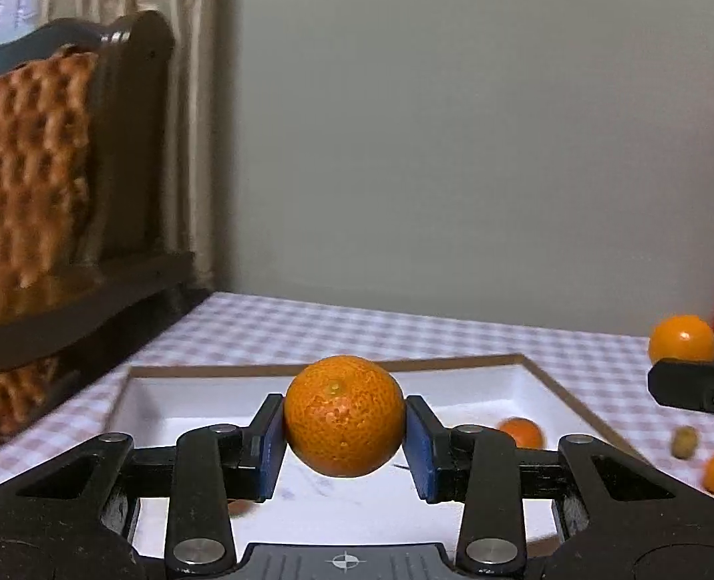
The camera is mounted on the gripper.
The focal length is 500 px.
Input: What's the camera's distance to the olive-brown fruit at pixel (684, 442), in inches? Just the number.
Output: 12.6
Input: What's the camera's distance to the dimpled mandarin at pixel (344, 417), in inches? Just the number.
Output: 5.1
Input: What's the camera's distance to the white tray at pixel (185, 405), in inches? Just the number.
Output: 14.1
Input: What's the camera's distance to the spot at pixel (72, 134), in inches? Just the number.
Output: 20.4
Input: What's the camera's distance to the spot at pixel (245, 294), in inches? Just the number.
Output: 28.8
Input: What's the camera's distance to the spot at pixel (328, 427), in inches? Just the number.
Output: 5.1
